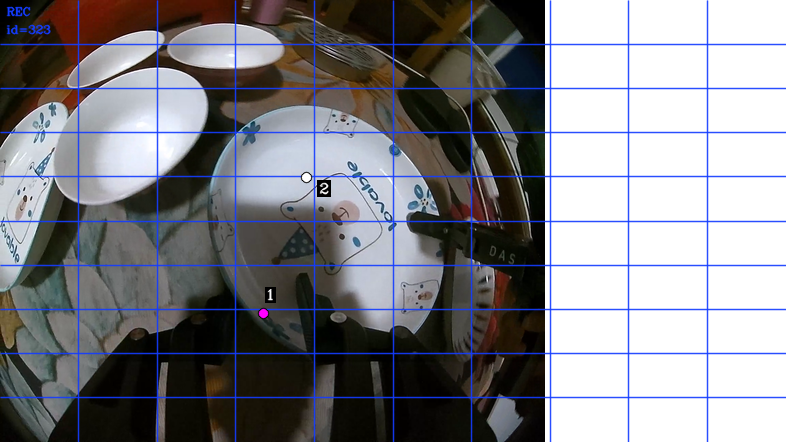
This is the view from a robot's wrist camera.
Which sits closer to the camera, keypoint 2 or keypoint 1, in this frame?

keypoint 1

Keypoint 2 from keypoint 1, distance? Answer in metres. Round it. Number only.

0.10

